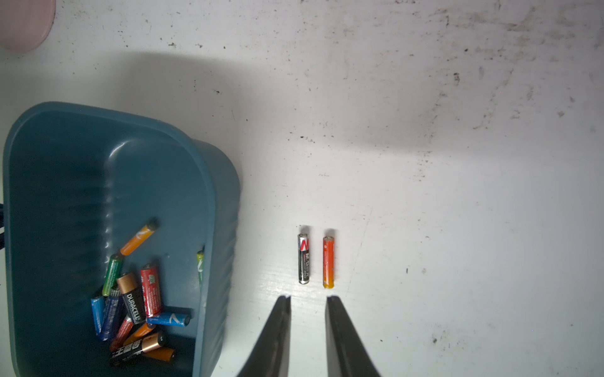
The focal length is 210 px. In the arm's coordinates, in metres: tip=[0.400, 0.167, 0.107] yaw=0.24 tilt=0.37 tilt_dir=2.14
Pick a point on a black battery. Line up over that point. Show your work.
Black battery: at (304, 258)
Spot straight below the gripper: (316, 234)
Offset right in the picture ≈ -0.011 m
Offset up in the picture ≈ -0.018 m
Picture right, in the arm's axes = (cos(yaw), sin(yaw)) = (cos(0.24), sin(0.24)) = (0.971, 0.238)
Picture up, in the arm's axes = (-sin(yaw), cos(yaw)) = (-0.238, 0.971)
Move = offset right · picture right + offset up · picture up = -0.011 · (0.971, 0.238) + (-0.018) · (-0.238, 0.971) = (-0.006, -0.020) m
Goal = tip + move = (0.400, 0.167) + (-0.006, -0.020) = (0.394, 0.147) m
Distance to move = √((-0.006)² + (-0.020)²) = 0.021 m
Already lined up (within 0.02 m)? 0.021 ≥ 0.02, so no
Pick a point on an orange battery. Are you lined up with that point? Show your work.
Orange battery: at (328, 263)
Spot straight below the gripper: (316, 234)
Offset right in the picture ≈ 0.010 m
Offset up in the picture ≈ -0.021 m
Picture right, in the arm's axes = (cos(yaw), sin(yaw)) = (cos(0.24), sin(0.24)) = (0.971, 0.238)
Picture up, in the arm's axes = (-sin(yaw), cos(yaw)) = (-0.238, 0.971)
Move = offset right · picture right + offset up · picture up = 0.010 · (0.971, 0.238) + (-0.021) · (-0.238, 0.971) = (0.015, -0.018) m
Goal = tip + move = (0.400, 0.167) + (0.015, -0.018) = (0.415, 0.149) m
Distance to move = √(0.015² + (-0.018)²) = 0.023 m
Lined up (within 0.02 m)? 0.023 ≥ 0.02, so no
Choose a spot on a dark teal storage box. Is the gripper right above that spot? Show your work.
Dark teal storage box: at (64, 164)
Spot straight below the gripper: (316, 234)
Offset right in the picture ≈ -0.215 m
Offset up in the picture ≈ 0.059 m
Picture right, in the arm's axes = (cos(yaw), sin(yaw)) = (cos(0.24), sin(0.24)) = (0.971, 0.238)
Picture up, in the arm's axes = (-sin(yaw), cos(yaw)) = (-0.238, 0.971)
Move = offset right · picture right + offset up · picture up = -0.215 · (0.971, 0.238) + 0.059 · (-0.238, 0.971) = (-0.223, 0.006) m
Goal = tip + move = (0.400, 0.167) + (-0.223, 0.006) = (0.177, 0.173) m
Distance to move = √((-0.223)² + 0.006²) = 0.223 m
Lined up (within 0.02 m)? 0.223 ≥ 0.02, so no
